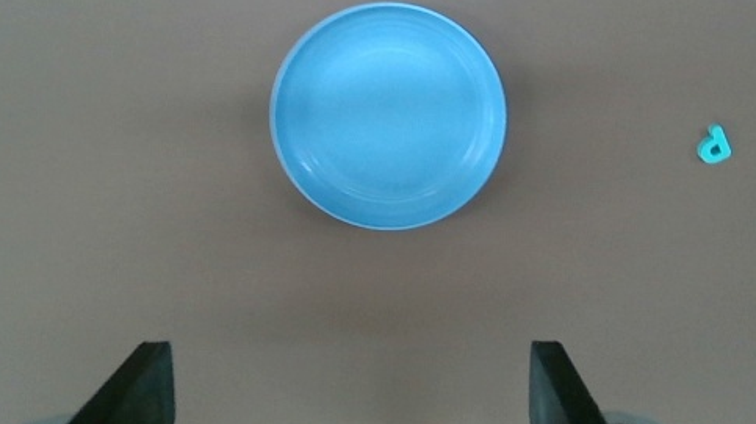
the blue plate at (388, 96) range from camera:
52.0 cm.
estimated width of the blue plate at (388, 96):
19.6 cm.
